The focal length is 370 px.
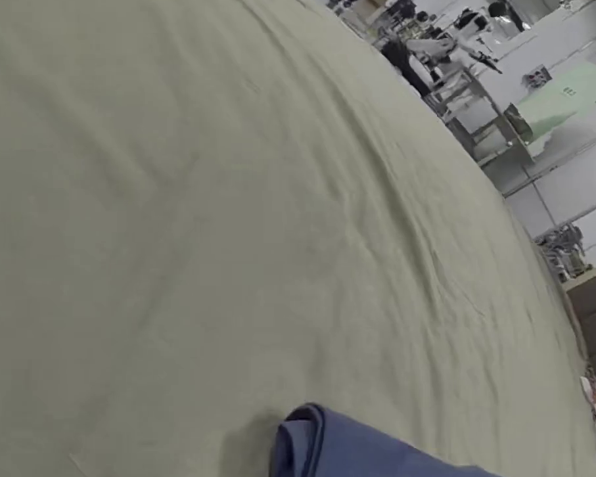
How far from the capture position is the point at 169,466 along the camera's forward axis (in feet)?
0.287

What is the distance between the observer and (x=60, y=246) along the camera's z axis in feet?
0.344

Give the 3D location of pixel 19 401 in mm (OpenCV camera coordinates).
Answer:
(-73, 37, 72)

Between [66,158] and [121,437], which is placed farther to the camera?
[66,158]

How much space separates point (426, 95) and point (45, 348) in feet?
13.525

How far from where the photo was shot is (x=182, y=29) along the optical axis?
24.8 centimetres

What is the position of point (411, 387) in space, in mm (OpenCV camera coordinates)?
(63, 81, 187)

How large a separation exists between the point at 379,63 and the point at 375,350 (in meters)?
0.738

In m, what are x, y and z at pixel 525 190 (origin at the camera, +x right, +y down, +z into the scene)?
(2.177, -0.575, 3.219)

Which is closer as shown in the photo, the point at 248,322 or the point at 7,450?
the point at 7,450

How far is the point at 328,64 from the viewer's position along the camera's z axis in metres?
0.449

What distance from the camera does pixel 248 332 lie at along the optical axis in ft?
0.443

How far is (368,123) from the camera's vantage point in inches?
15.85

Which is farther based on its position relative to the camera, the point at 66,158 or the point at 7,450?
the point at 66,158

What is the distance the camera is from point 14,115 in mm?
118

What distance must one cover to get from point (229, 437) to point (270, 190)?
5.05 inches

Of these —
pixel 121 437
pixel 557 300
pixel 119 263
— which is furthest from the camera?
pixel 557 300

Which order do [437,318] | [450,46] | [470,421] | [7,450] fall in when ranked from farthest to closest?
[450,46], [437,318], [470,421], [7,450]

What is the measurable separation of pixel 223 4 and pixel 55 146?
0.989ft

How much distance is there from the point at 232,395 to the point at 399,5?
261.89 inches

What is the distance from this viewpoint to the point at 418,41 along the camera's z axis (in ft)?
11.687

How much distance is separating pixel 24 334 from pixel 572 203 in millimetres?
3396

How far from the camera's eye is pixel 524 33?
4.441 metres
